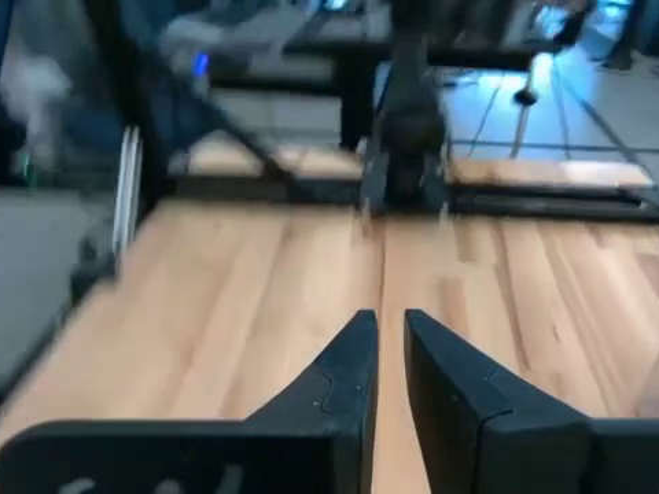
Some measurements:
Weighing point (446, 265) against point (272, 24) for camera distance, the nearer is point (446, 265).
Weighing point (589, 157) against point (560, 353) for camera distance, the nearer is point (560, 353).
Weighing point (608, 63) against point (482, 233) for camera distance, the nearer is point (482, 233).
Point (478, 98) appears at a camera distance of 317 cm.
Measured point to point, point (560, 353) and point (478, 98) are 310 cm apart.
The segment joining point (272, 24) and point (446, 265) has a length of 96 cm.
